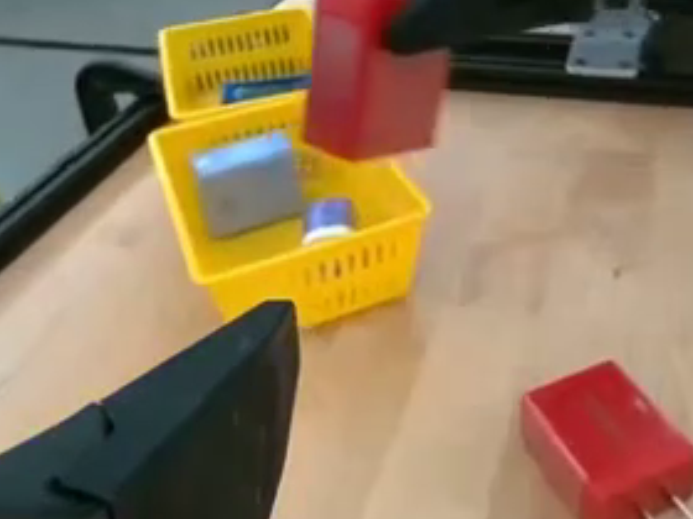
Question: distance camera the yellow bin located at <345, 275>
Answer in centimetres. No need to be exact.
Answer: Looks like 38 cm.

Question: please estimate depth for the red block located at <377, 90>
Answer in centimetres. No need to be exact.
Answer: Its depth is about 26 cm.

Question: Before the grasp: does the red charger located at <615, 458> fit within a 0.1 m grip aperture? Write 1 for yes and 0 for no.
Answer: 1

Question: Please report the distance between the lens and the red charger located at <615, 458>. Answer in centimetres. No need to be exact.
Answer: About 29 cm.

